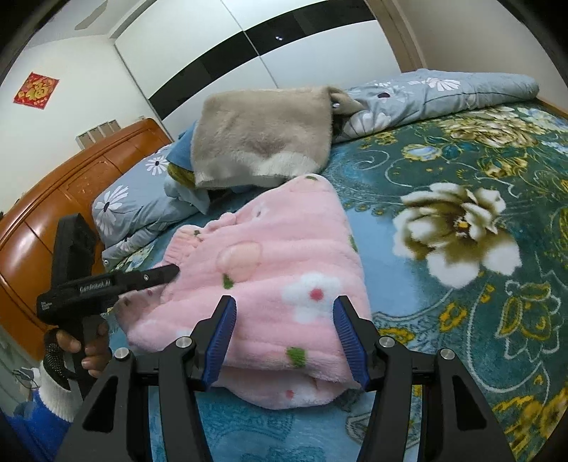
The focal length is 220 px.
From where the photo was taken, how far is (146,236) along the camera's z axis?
2.263 feet

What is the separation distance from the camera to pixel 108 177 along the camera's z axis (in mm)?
902

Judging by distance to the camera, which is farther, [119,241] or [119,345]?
[119,241]

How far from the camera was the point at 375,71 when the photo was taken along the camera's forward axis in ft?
4.007

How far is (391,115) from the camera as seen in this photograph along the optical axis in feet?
1.351

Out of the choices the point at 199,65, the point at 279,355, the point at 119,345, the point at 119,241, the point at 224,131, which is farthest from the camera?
the point at 199,65

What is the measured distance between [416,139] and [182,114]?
194.4cm

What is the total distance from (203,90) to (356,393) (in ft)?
6.742

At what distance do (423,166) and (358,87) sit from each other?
0.977m

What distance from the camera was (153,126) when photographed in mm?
1347

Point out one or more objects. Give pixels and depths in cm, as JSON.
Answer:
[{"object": "bed", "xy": [461, 320], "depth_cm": 12.1}]

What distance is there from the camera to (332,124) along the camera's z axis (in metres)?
0.463

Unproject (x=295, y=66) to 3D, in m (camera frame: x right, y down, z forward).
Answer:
(0.096, -1.390, 1.284)

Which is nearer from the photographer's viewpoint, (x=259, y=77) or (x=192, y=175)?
(x=192, y=175)

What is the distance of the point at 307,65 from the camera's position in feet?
4.172

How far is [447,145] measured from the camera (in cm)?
28.3

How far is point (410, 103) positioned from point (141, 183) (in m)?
1.046

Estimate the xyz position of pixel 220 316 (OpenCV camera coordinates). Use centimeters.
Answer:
(-3.0, 3.4, 9.9)
